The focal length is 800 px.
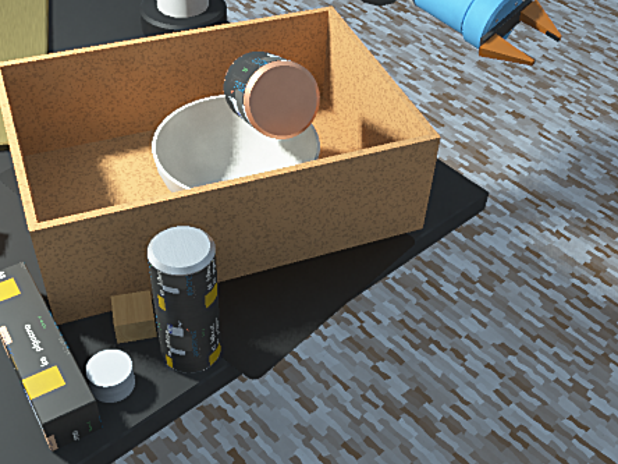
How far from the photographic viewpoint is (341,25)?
900 mm

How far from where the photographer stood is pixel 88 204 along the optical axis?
845 mm

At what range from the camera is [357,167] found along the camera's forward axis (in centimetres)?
74.5

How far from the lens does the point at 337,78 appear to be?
947mm

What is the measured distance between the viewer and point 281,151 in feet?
2.897

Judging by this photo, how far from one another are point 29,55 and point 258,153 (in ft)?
1.173

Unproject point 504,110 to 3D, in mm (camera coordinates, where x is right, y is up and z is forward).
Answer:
(495, 306, 2040)

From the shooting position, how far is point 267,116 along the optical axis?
754 mm

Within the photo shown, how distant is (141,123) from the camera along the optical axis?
92.8 cm

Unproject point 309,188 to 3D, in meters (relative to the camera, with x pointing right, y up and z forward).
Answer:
(0.001, 0.040, 0.740)

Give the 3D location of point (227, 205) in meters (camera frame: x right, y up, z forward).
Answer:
(-0.073, 0.024, 0.714)

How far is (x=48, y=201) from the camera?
846 millimetres

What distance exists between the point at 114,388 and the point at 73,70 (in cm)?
36.5

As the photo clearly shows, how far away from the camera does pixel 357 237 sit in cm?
81.4
